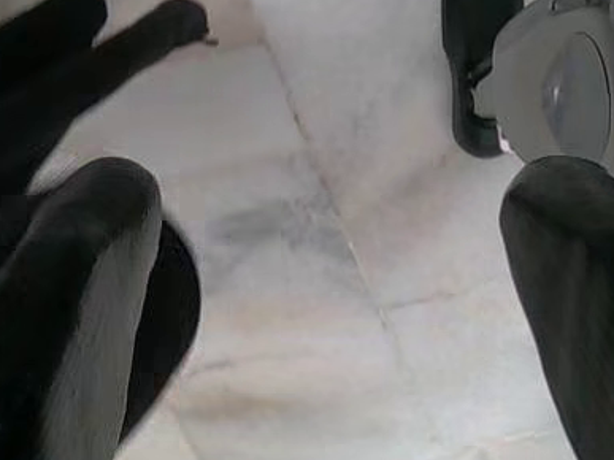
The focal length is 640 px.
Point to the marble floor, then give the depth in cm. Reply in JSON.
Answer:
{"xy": [313, 75], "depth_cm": 58.3}

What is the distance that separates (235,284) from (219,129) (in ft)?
0.55

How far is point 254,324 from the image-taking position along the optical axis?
0.69 metres

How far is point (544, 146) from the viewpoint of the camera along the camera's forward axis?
30.1 cm

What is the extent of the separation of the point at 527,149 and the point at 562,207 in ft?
0.85

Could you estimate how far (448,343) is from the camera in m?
0.67

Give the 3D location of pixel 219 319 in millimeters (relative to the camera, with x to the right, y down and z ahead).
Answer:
(-92, 94, 692)

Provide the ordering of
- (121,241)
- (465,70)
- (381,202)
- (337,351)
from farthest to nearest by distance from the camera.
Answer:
(337,351), (381,202), (465,70), (121,241)

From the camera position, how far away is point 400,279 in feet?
2.13

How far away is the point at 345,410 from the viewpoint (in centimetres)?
71.5

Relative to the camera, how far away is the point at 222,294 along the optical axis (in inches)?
26.80

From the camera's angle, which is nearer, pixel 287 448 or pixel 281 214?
pixel 281 214

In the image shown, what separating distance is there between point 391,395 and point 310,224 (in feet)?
0.69

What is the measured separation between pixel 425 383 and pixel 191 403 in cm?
26.2

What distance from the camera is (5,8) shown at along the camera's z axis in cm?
59.0

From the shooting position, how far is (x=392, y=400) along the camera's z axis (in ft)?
2.30

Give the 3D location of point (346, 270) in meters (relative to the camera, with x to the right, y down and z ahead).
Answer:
(0.040, 0.039, 0.653)

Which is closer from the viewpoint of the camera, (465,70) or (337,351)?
(465,70)
